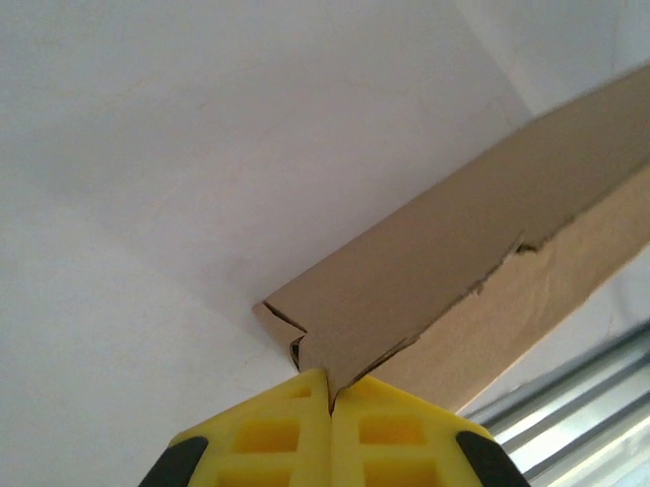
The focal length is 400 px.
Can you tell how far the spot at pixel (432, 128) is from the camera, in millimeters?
~317 mm

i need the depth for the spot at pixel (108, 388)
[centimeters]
~24.8 cm

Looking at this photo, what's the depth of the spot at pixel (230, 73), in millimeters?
~281 mm

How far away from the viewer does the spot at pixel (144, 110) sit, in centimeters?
~26.5 cm

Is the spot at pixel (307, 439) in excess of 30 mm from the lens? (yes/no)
yes

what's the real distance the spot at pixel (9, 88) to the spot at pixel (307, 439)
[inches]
~11.6 in

